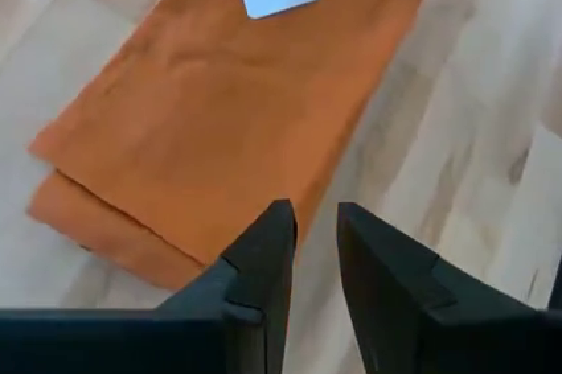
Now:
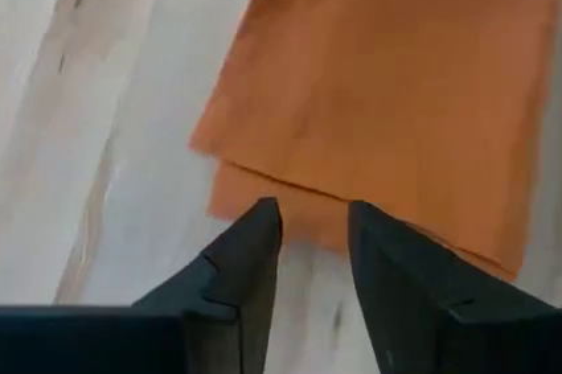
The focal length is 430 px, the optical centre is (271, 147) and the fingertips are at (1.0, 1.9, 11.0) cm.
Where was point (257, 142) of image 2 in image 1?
[91, 160]
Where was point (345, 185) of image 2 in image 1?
[153, 215]
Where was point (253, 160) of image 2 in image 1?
[82, 175]
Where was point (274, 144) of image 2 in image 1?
[105, 166]
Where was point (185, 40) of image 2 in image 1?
[55, 59]
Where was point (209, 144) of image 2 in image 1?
[47, 152]
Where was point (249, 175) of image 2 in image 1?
[75, 187]
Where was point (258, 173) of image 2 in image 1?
[83, 188]
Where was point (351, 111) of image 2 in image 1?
[178, 159]
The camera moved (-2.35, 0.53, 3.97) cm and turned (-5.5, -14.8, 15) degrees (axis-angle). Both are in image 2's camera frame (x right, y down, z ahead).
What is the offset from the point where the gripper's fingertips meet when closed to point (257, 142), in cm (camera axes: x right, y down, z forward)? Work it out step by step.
Match in image 1: (91, 160)
Lens distortion: small
With the camera's turn undone = (91, 160) rotated by (5.5, 14.8, -15) degrees = (214, 149)
Disparity in x = 214 − 257 = -43 px
Pixels from centre = 214 − 271 = -57 px
Depth = (focal length × move right − pixels from centre × move ahead) / disparity = (430 × (-2.35) − (-57) × 3.97) / (-43) = (-1010.5 − (-226.29)) / (-43) = -784.21 / (-43) = 18.2 cm
Right of the camera = (x − centre x) × depth / focal length = (257 − 271) × 18.2 / 430 = -0.6 cm
Down from the camera = (y − centre y) × depth / focal length = (142 − 147) × 18.2 / 430 = -0.2 cm
From the fingertips = (right, down, depth) − fingertips = (-0.6, -0.2, 18.2) − (1.0, 1.9, 11.0) = (-1.6, -2.1, 7.2) cm
Is that point where the fingertips would close? no
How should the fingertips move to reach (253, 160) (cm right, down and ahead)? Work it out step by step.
Match in image 1: (82, 175)
Lens distortion: small
With the camera's turn undone = (82, 175) rotated by (5.5, 14.8, -15) degrees = (210, 164)
Disparity in x = 210 − 253 = -43 px
Pixels from centre = 210 − 271 = -61 px
Depth = (focal length × move right − pixels from centre × move ahead) / disparity = (430 × (-2.35) − (-61) × 3.97) / (-43) = (-1010.5 − (-242.17)) / (-43) = -768.33 / (-43) = 17.9 cm
Right of the camera = (x − centre x) × depth / focal length = (253 − 271) × 17.9 / 430 = -0.7 cm
Down from the camera = (y − centre y) × depth / focal length = (160 − 147) × 17.9 / 430 = 0.5 cm
From the fingertips = (right, down, depth) − fingertips = (-0.7, 0.5, 17.9) − (1.0, 1.9, 11.0) = (-1.7, -1.4, 6.9) cm
Is that point where the fingertips would close? no
